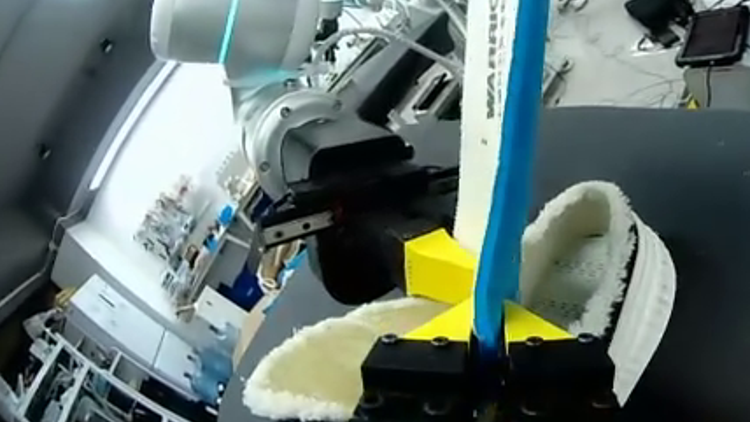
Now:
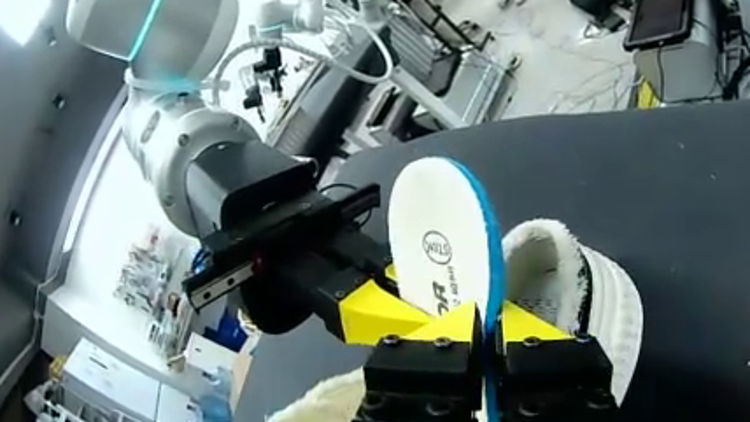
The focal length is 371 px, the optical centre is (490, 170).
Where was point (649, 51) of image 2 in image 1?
[699, 70]
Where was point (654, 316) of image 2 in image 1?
[684, 288]
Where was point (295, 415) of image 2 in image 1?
[327, 331]
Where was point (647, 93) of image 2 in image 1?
hidden
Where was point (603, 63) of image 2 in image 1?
[654, 77]
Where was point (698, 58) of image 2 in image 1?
[746, 83]
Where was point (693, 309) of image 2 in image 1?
[717, 289]
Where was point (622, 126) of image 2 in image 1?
[669, 121]
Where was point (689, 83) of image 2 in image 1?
[735, 106]
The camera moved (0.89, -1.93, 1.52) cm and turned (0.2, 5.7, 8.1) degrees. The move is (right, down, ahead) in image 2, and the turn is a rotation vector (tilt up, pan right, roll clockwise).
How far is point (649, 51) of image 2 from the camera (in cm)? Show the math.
In image 1: (699, 70)
Lens distortion: too large to triangulate
Depth ≈ 86.4 cm
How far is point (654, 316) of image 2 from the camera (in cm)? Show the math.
In image 1: (684, 288)
Lens distortion: too large to triangulate
Depth ≈ 14.8 cm
